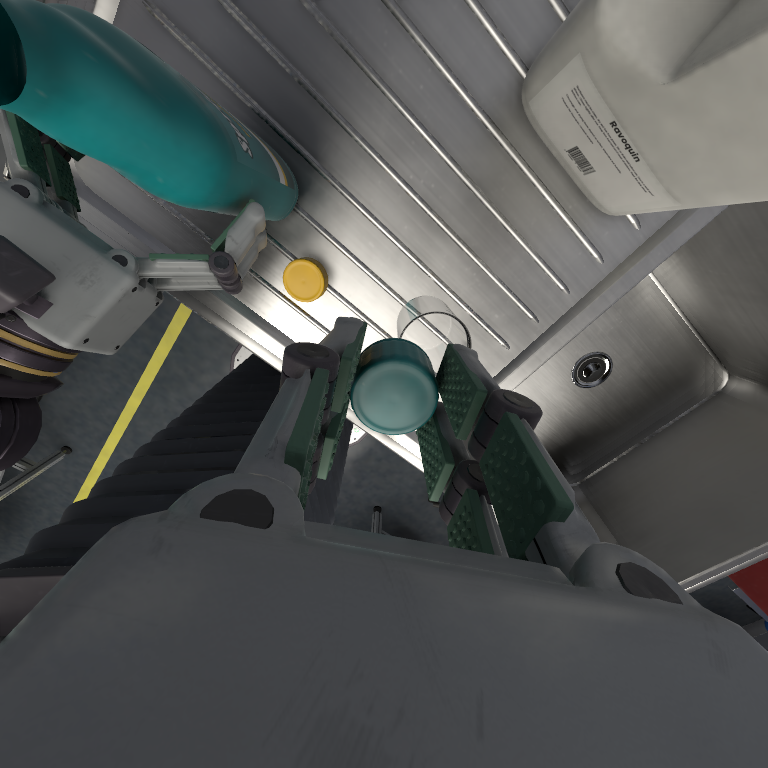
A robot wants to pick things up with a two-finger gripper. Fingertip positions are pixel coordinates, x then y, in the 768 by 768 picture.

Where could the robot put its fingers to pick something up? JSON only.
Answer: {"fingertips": [[292, 250], [322, 306]]}

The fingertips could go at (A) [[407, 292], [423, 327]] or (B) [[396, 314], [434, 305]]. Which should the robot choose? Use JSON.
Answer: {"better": "A", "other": "blocked"}

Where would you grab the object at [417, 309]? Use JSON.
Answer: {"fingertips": [[412, 289], [422, 328]]}

